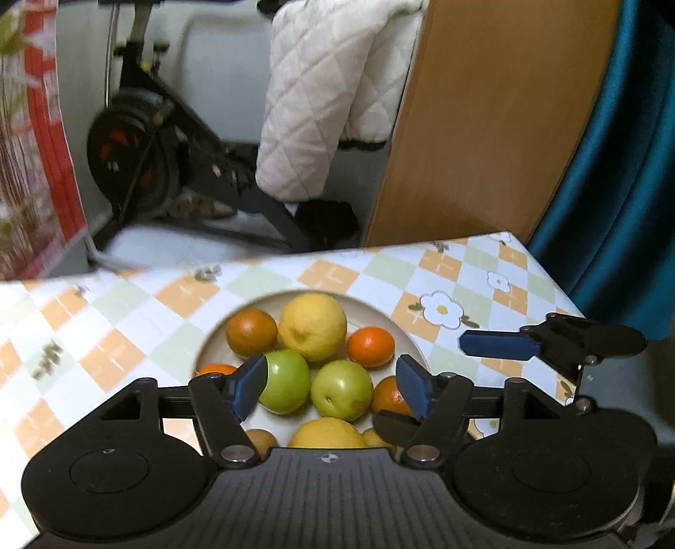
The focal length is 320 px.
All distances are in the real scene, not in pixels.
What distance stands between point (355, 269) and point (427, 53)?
0.341 metres

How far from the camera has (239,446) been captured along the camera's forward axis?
61 millimetres

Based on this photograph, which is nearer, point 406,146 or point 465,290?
point 465,290

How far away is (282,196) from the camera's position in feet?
2.225

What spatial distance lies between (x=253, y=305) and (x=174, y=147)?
0.859m

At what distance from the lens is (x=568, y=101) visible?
33.3 cm

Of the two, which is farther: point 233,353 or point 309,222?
point 309,222

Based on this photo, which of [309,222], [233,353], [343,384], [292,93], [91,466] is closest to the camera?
[91,466]

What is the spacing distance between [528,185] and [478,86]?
0.660 feet

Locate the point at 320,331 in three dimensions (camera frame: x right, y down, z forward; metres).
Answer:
(-0.007, 0.034, 0.232)

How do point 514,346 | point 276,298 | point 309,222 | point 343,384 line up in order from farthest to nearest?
point 309,222 > point 276,298 > point 343,384 > point 514,346

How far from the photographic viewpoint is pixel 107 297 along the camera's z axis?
284 millimetres

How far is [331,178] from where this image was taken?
1172mm

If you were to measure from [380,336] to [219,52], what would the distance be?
1150 millimetres

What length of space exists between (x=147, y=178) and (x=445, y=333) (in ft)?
3.477

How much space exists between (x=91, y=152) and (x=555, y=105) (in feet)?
4.542

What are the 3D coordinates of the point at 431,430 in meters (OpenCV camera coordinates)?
(0.024, 0.034, 0.067)

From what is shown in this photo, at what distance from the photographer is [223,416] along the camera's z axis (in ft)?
0.245

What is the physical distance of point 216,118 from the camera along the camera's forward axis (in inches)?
40.94

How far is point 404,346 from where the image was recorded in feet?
0.914

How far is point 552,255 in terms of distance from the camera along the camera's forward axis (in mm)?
499

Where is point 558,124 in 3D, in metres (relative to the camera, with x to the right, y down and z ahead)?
(0.379, -0.266, 0.367)
